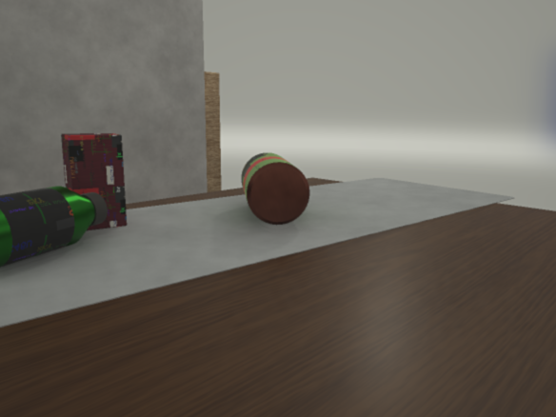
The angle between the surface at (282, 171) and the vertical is 2°.
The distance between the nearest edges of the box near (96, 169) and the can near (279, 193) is 12.1 centimeters.
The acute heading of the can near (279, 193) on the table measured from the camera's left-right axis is 83°.
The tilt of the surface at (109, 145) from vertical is 0°.
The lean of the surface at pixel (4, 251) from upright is 21°.
